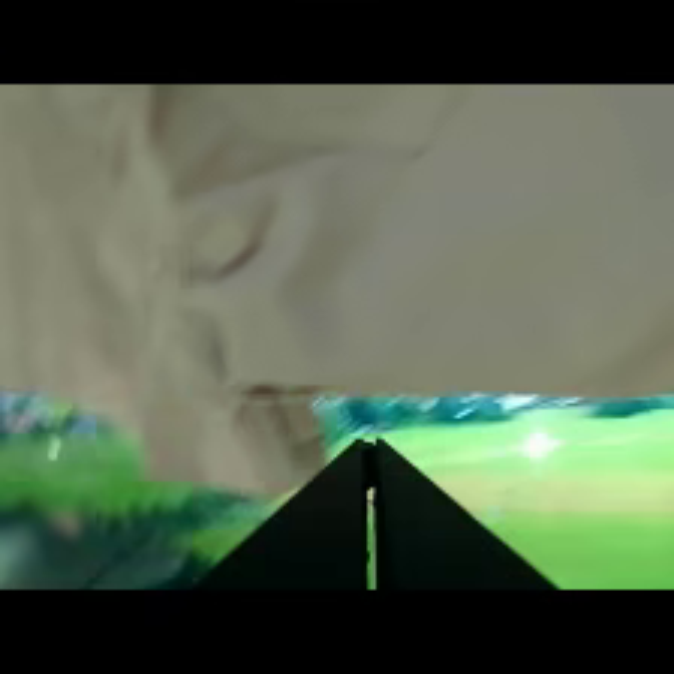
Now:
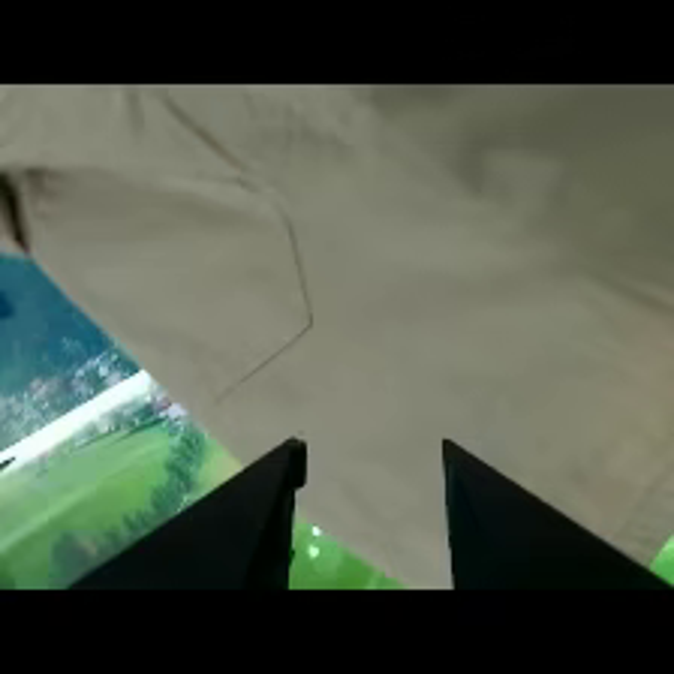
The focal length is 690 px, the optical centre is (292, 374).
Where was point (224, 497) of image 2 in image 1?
on the gripper
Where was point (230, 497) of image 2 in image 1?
on the gripper
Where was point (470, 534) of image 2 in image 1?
on the gripper
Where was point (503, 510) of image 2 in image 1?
on the gripper
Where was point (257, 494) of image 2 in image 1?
on the gripper
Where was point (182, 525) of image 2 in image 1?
on the gripper
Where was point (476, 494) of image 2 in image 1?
on the gripper
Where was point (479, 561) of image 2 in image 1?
on the gripper
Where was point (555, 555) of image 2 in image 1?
on the gripper
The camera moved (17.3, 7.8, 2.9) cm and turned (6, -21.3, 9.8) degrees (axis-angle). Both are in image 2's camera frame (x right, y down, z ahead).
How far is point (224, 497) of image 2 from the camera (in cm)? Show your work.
Match in image 1: it moves with the camera, so can't triangulate
Depth by eye ≈ 13.1 cm
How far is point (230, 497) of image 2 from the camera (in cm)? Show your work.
Match in image 1: it moves with the camera, so can't triangulate
Depth by eye ≈ 13.1 cm
